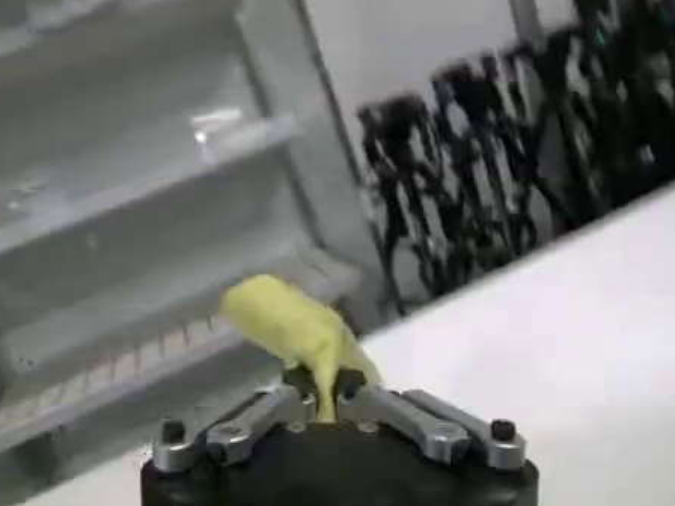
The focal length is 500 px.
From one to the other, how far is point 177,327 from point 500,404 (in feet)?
3.067

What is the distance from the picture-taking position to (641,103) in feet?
4.996

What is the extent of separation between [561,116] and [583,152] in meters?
0.124

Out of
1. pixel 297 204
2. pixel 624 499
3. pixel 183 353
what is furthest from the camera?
pixel 297 204

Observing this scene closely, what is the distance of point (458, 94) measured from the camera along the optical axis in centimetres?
135.4

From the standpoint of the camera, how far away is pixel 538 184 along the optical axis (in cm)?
156.1

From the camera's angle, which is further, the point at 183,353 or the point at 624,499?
the point at 183,353

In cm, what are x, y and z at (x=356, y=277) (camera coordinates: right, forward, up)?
(3.9, 114.0, -5.6)

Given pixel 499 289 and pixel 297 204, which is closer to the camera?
pixel 499 289

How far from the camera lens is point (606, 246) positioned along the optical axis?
0.736 metres

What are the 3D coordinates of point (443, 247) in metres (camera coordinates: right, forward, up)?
(0.266, 1.297, 0.014)

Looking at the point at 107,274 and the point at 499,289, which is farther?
the point at 107,274

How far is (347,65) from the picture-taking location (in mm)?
1663

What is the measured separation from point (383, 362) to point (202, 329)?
657mm

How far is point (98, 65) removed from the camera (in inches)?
48.16

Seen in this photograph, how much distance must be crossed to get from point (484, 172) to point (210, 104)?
30.83 inches

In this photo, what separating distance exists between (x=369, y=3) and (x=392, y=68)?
0.729ft

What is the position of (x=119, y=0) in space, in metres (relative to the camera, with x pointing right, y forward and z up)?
(-0.414, 0.901, 0.481)

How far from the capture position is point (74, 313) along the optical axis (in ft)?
4.150

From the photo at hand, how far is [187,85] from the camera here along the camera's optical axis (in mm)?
1321

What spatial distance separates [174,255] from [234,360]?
335 millimetres

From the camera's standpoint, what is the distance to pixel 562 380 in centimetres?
50.8

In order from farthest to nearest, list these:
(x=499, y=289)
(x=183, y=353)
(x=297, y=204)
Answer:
(x=297, y=204), (x=183, y=353), (x=499, y=289)
